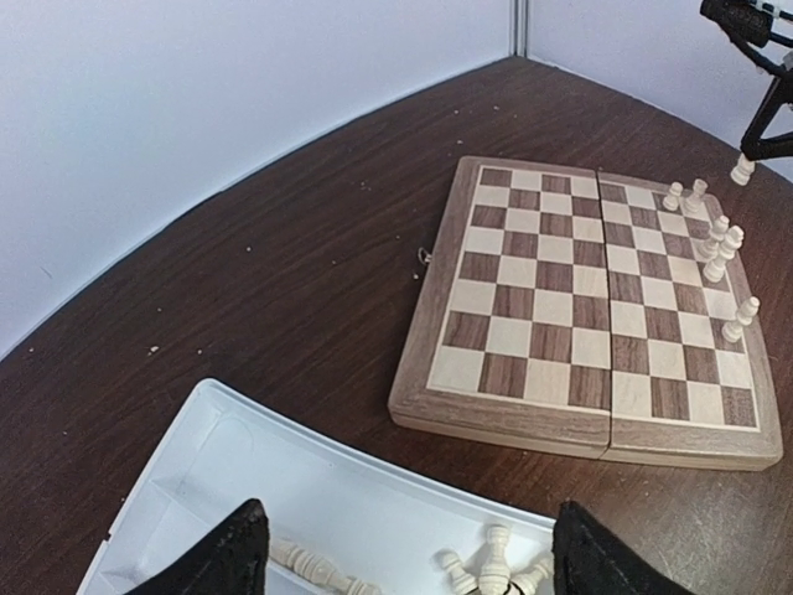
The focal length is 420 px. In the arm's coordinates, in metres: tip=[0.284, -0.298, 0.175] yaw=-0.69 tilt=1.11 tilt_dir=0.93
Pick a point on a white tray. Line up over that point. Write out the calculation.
White tray: pixel (376, 517)
Going straight down, the gripper lands at: (436, 569)
Offset right in the picture: about -0.037 m
Offset up in the picture: about 0.033 m
Picture right, in the arm's axes = (cos(yaw), sin(yaw)) = (cos(-0.69), sin(-0.69)) = (0.771, -0.637)
Picture up, in the arm's axes = (-sin(yaw), cos(yaw)) = (0.637, 0.771)
Move = offset right * picture right + offset up * picture up = -0.037 * (0.771, -0.637) + 0.033 * (0.637, 0.771) = (-0.008, 0.049) m
New position = tip + move = (0.284, -0.298) + (-0.008, 0.049) = (0.276, -0.249) m
Distance to move = sqrt((-0.008)^2 + 0.049^2) = 0.050 m
Lined up before the move (within 0.02 m)? 0.050 >= 0.02, so no
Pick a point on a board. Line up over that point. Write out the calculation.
Board: pixel (565, 335)
Going straight down, the gripper lands at: (436, 569)
Offset right in the picture: about 0.095 m
Offset up in the picture: about 0.146 m
Picture right, in the arm's axes = (cos(yaw), sin(yaw)) = (cos(-0.69), sin(-0.69)) = (0.771, -0.637)
Picture up, in the arm's axes = (-sin(yaw), cos(yaw)) = (0.637, 0.771)
Move = offset right * picture right + offset up * picture up = 0.095 * (0.771, -0.637) + 0.146 * (0.637, 0.771) = (0.166, 0.052) m
New position = tip + move = (0.284, -0.298) + (0.166, 0.052) = (0.450, -0.246) m
Distance to move = sqrt(0.166^2 + 0.052^2) = 0.174 m
Lined up before the move (within 0.02 m)? 0.174 >= 0.02, so no
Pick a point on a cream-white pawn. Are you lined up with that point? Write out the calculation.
Cream-white pawn: pixel (747, 310)
Going straight down, the gripper lands at: (436, 569)
Offset right in the picture: about 0.233 m
Offset up in the picture: about 0.131 m
Picture right, in the arm's axes = (cos(yaw), sin(yaw)) = (cos(-0.69), sin(-0.69)) = (0.771, -0.637)
Picture up, in the arm's axes = (-sin(yaw), cos(yaw)) = (0.637, 0.771)
Move = offset right * picture right + offset up * picture up = 0.233 * (0.771, -0.637) + 0.131 * (0.637, 0.771) = (0.263, -0.047) m
New position = tip + move = (0.284, -0.298) + (0.263, -0.047) = (0.547, -0.345) m
Distance to move = sqrt(0.263^2 + (-0.047)^2) = 0.267 m
Lined up (within 0.02 m)? 0.267 >= 0.02, so no
